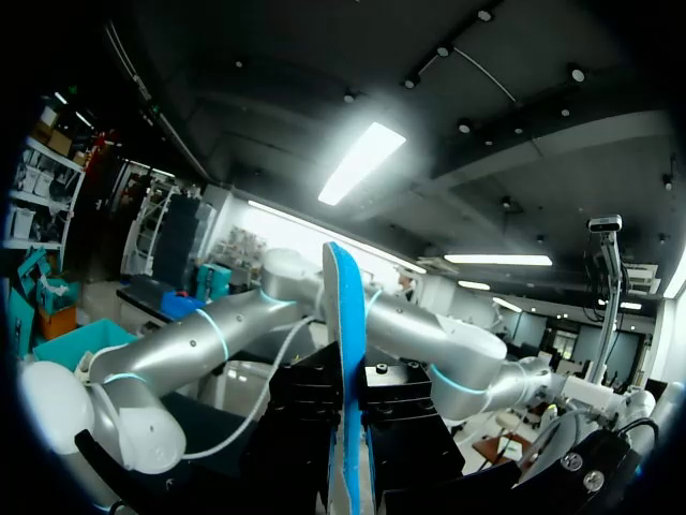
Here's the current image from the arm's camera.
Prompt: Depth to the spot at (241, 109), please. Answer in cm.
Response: 242.9 centimetres

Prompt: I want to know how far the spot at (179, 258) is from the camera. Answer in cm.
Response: 153.2 centimetres

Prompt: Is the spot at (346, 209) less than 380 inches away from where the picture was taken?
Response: yes

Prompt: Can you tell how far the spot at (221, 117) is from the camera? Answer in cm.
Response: 262.5 centimetres

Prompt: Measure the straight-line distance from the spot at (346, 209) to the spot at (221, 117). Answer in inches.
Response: 121.7 inches

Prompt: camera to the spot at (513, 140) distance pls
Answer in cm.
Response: 132.3 centimetres

